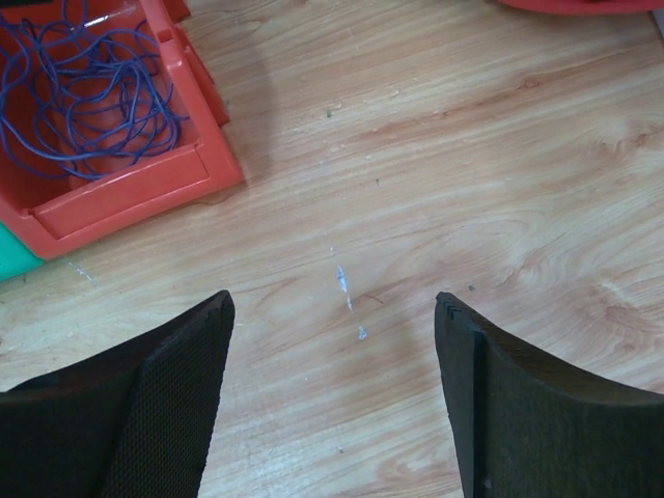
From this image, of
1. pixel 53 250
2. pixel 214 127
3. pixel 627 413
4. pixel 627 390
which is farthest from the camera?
pixel 53 250

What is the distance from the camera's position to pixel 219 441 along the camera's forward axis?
243 millimetres

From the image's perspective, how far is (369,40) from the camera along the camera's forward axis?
0.285 meters

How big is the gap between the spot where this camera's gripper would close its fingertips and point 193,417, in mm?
56

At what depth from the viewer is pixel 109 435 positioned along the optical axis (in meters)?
0.075

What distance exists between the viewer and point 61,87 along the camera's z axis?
0.954ft

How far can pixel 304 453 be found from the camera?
23.6 cm

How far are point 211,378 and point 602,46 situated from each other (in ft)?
0.948

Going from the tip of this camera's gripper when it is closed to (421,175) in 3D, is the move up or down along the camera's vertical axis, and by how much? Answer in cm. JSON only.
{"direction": "up", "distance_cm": 6.2}

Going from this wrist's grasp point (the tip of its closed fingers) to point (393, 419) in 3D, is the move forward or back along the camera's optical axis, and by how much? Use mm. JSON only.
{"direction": "forward", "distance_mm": 84}

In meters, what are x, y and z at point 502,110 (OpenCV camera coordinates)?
(0.103, -0.083, 0.262)

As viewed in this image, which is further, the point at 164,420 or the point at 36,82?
the point at 36,82

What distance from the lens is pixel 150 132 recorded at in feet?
0.938

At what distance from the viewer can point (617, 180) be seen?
0.798ft

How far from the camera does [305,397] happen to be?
24.2 centimetres

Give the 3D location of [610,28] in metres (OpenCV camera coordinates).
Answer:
(0.172, -0.136, 0.264)

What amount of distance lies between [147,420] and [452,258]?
19.2cm

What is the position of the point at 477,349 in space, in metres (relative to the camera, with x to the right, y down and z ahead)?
(0.033, 0.022, 0.099)

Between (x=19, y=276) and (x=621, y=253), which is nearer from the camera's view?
(x=621, y=253)

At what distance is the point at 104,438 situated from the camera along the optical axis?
73 mm

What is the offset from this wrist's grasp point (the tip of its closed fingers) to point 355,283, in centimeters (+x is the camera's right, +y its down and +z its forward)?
(1.2, 0.1, 10.2)

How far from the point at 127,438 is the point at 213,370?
48mm

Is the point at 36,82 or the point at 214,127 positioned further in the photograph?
the point at 36,82

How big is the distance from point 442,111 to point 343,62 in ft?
0.234

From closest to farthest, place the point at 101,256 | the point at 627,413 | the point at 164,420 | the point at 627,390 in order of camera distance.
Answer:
the point at 627,413 < the point at 627,390 < the point at 164,420 < the point at 101,256

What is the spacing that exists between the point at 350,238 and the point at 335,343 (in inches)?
2.37

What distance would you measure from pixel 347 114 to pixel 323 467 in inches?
7.96
